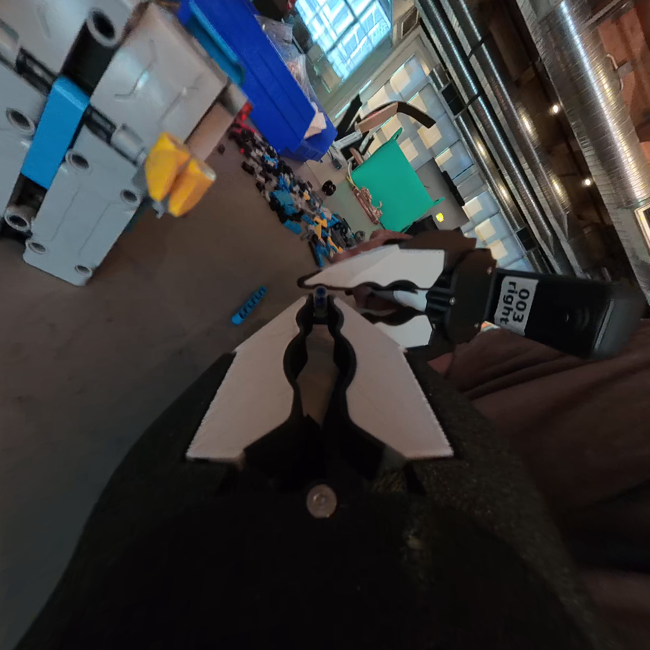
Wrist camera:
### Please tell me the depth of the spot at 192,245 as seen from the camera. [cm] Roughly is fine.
21

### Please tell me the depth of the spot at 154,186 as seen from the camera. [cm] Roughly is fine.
6

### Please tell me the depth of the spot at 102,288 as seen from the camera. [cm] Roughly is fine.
14

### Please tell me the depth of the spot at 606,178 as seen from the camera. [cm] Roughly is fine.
290

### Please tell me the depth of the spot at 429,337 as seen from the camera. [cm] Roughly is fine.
20

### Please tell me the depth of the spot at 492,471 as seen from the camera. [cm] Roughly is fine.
6

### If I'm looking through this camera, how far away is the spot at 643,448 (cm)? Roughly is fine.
25

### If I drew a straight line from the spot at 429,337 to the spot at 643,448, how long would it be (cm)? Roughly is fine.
24

